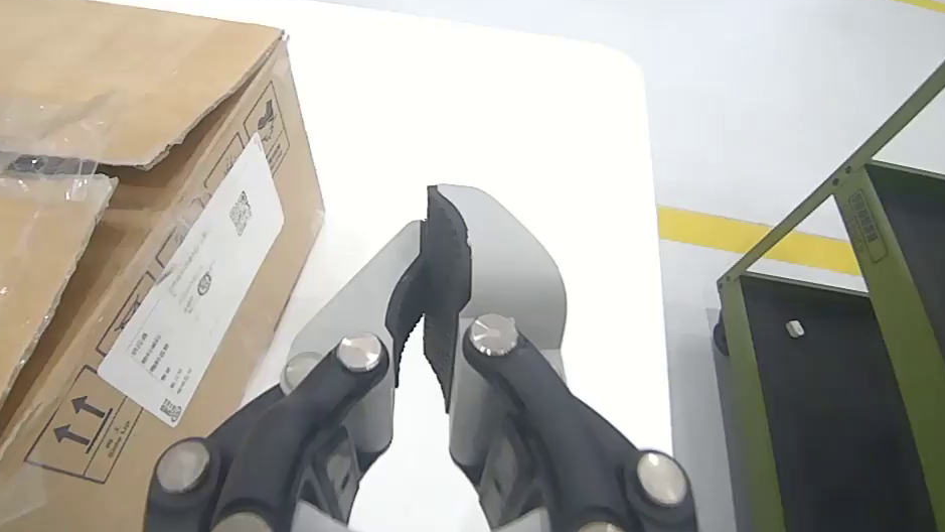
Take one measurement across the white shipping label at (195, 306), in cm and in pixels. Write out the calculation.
True size ≈ 13.0 cm
Edges: (134, 399), (275, 188)
Size in the image = √((275 − 134)² + (399 − 188)²) = 254 px
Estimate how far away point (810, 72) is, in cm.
151.1
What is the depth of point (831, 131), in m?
1.36
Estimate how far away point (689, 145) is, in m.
1.30
